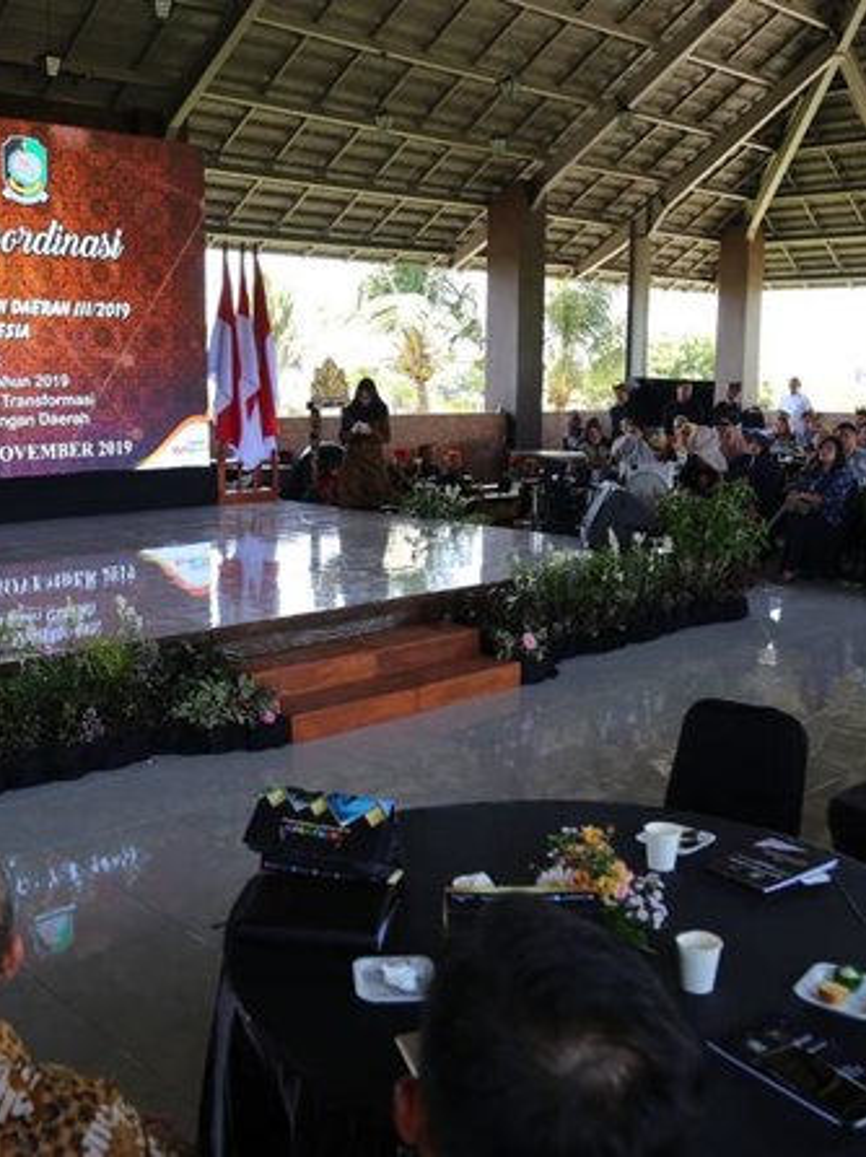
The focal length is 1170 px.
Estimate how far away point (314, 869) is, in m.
2.074
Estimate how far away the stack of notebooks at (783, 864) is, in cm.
220.7
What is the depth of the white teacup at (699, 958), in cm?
177.1
